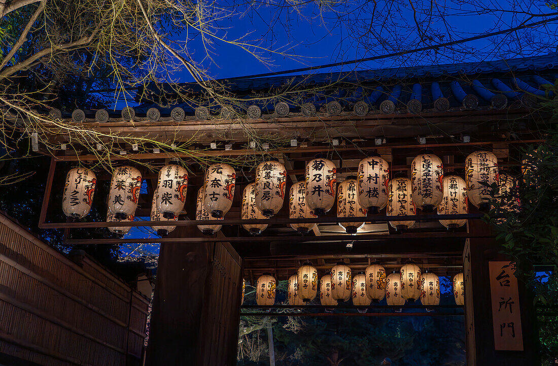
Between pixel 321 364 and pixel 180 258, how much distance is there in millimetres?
17068

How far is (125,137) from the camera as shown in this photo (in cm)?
607

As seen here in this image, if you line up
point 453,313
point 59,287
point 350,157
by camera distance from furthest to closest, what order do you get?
point 453,313, point 59,287, point 350,157

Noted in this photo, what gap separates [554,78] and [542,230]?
16.7ft

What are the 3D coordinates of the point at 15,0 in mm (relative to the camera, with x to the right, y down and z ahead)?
(-2431, -1680, 4469)

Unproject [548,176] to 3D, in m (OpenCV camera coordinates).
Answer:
(2.23, -0.05, 4.02)

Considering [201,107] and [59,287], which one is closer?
[201,107]

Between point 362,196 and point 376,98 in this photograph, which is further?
point 376,98

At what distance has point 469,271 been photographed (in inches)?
284

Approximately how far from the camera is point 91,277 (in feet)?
30.1

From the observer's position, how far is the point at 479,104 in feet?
19.0

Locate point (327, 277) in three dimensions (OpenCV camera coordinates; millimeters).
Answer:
(998, 1924, 9875)

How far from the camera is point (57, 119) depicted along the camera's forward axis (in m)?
6.51

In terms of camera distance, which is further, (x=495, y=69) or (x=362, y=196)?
(x=495, y=69)

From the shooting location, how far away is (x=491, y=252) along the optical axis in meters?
7.00

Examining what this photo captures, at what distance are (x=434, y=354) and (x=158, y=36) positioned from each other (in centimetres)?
2203

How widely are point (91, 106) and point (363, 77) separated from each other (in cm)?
657

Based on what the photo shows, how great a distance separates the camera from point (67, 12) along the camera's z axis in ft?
30.9

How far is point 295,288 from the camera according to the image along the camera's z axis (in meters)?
10.3

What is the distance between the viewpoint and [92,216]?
11.3 metres

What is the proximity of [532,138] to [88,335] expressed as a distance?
7.99 meters

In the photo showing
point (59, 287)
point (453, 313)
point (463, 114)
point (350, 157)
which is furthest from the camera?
point (453, 313)

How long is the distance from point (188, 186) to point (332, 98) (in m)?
2.75
